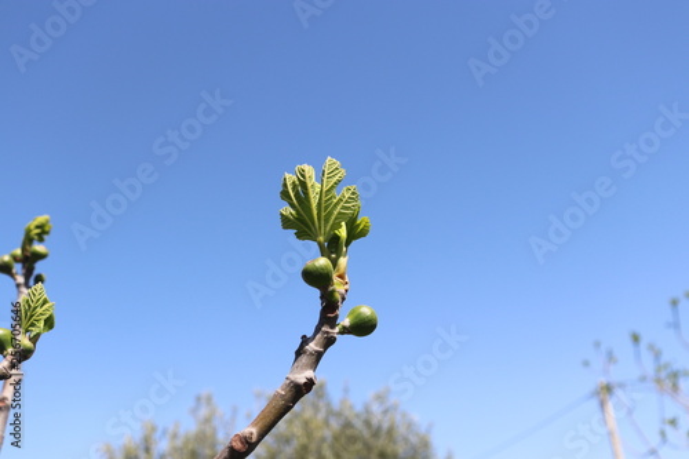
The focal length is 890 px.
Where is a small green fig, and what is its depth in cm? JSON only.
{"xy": [358, 321], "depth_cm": 45.3}
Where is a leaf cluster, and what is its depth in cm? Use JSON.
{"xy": [323, 208], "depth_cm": 45.0}
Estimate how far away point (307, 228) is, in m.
0.455
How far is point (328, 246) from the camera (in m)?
0.464
